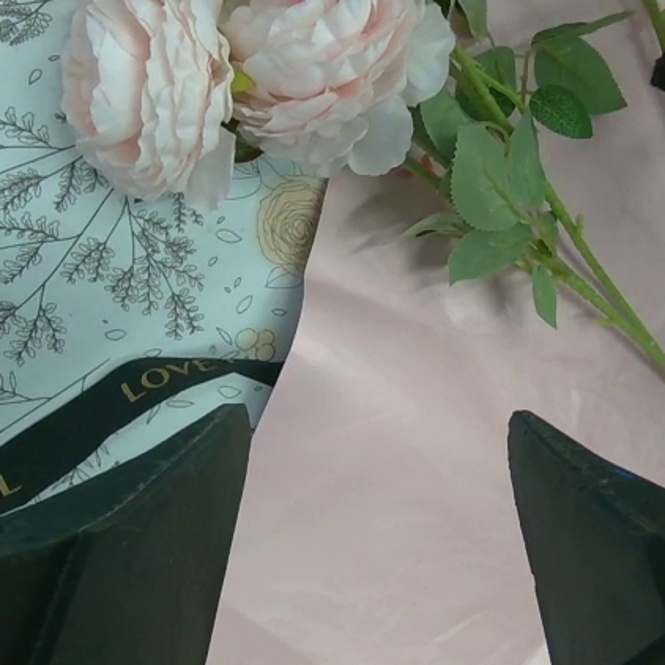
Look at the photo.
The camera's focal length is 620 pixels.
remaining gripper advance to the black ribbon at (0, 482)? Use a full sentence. The fingertips would draw even with the black ribbon at (0, 482) after a forward move of 1.8 centimeters.
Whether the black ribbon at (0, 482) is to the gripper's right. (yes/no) no
